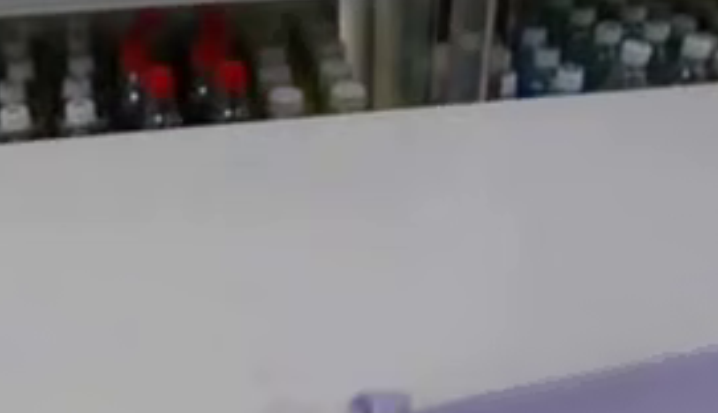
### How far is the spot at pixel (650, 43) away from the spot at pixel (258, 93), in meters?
Roughly 0.489 meters.

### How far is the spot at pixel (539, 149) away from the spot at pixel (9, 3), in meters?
Roughly 0.625 meters.

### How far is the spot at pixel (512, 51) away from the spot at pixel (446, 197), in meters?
Roughly 0.823 meters.

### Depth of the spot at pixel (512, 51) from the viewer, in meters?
1.131 meters.

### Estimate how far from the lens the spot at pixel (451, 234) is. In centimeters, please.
The depth is 32.3 centimeters.

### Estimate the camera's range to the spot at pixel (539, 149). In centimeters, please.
The depth is 38.4 centimeters.

